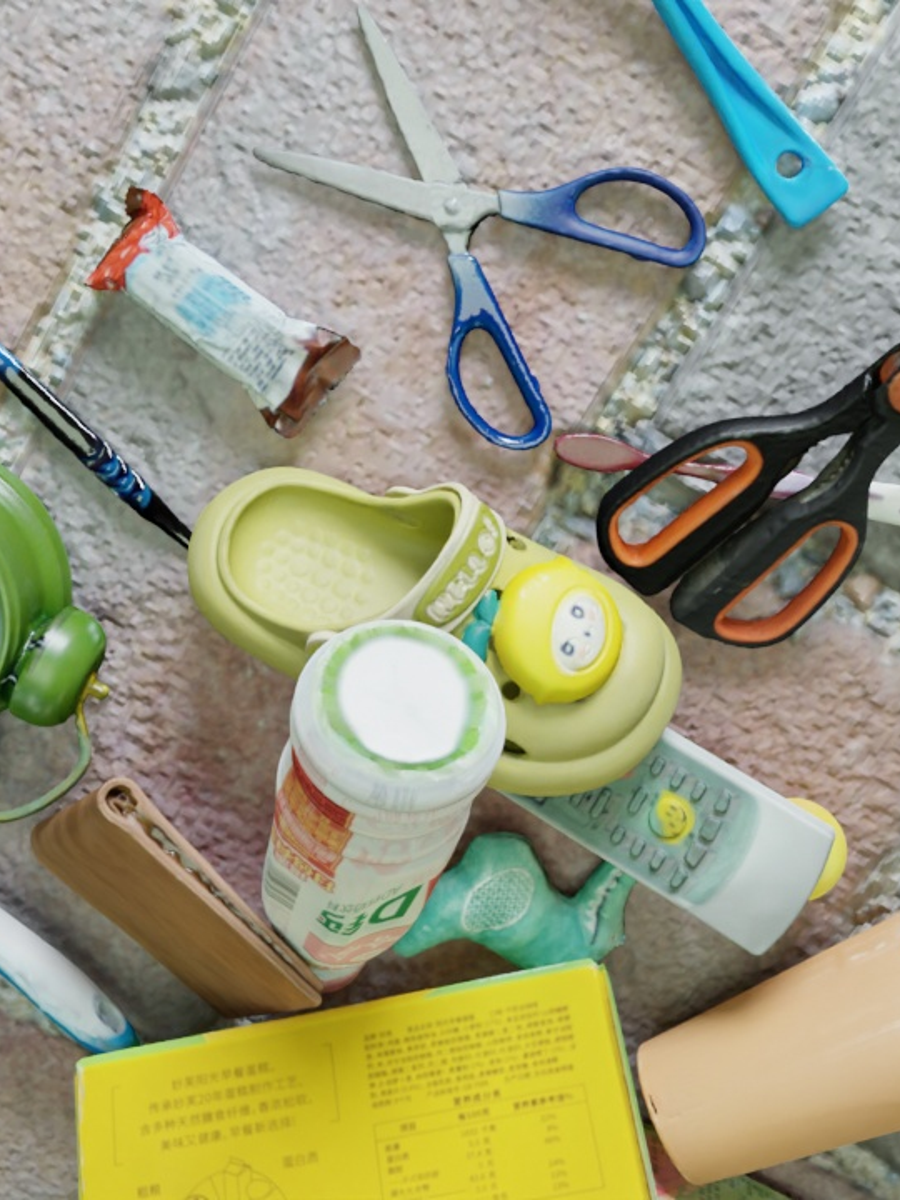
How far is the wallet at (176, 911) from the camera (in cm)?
59.5
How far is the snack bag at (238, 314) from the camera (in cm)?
56.8
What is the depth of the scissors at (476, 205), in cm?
56.3
